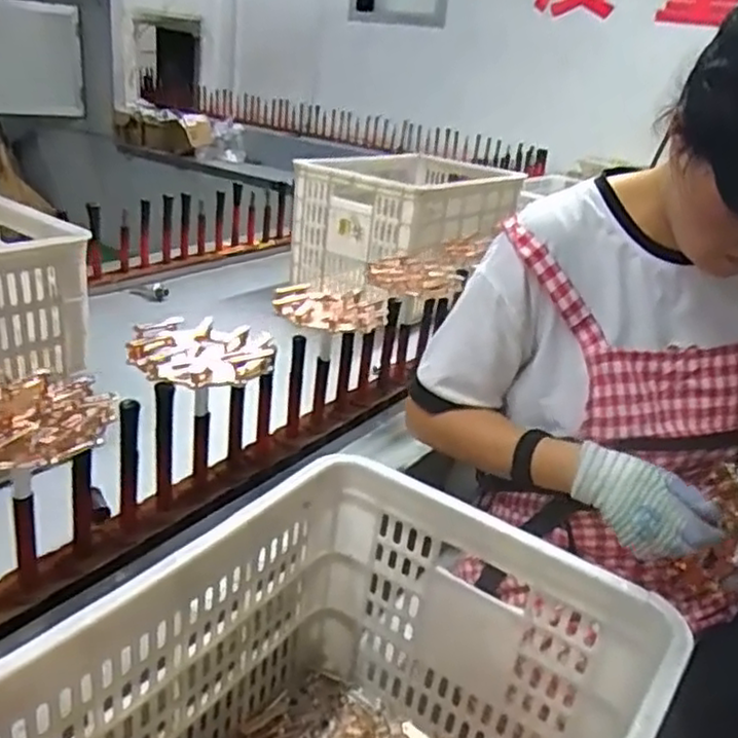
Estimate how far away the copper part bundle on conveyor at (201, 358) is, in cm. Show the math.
Edges: (125, 352), (277, 352)
Real size ≈ 15.3 cm
Size in pixels = 277 - 125 = 152 px
Focal length ≈ 710 px
Distance = focal length × real size / size in pixels = 710 × 15.3 / 152 = 71.5 cm
